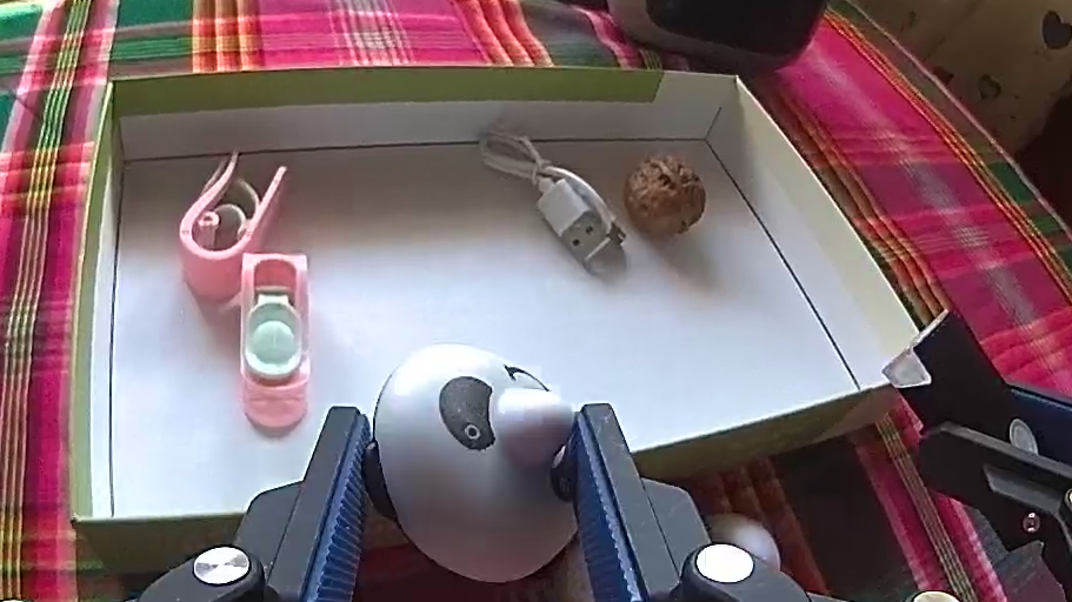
**Question:** When handing tools across in bottom-to-top image order, which of the white panda-face toy located at (x=467, y=453) or the walnut located at (x=664, y=195) passes over first?
**Answer:** The white panda-face toy

**Question:** Which direction, right or left as seen by the camera, moves the walnut located at (x=664, y=195) horizontally farther from the white panda-face toy located at (x=467, y=453)?
**Answer:** Right

**Question:** If the photo is flipped horizontally, on which side of the white panda-face toy located at (x=467, y=453) would the walnut located at (x=664, y=195) appear: left or right?
**Answer:** Left

